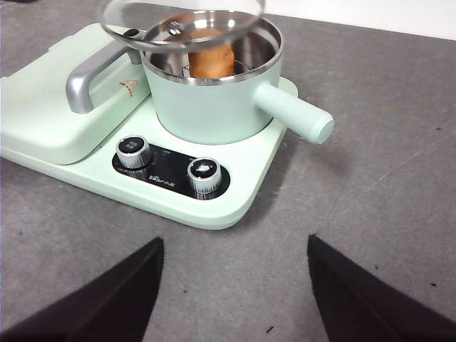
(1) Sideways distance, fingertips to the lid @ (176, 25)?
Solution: Should be 3 inches left.
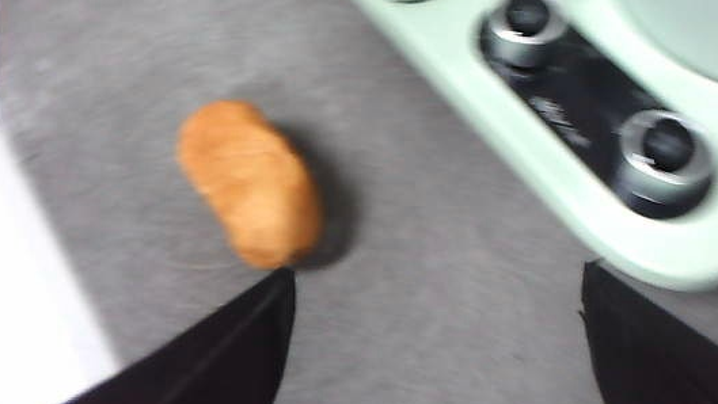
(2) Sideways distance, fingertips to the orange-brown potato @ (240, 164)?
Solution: Should be 4 inches left.
